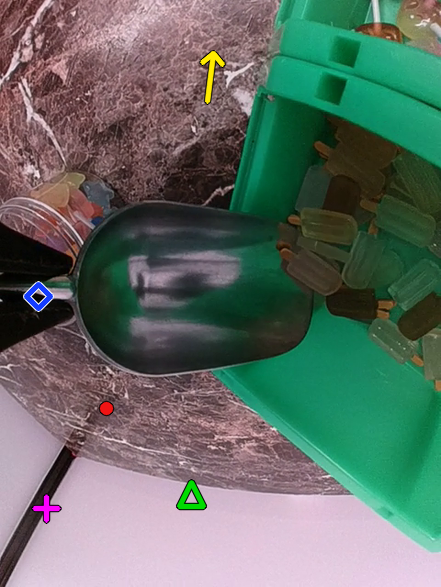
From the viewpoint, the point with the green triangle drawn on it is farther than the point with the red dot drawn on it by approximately 115 mm.
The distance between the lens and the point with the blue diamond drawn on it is 71 mm.
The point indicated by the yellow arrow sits 125 mm from the camera.
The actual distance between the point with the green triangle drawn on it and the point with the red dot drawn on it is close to 273 mm.
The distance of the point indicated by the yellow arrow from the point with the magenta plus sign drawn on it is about 892 mm.
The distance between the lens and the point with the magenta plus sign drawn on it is 553 mm.
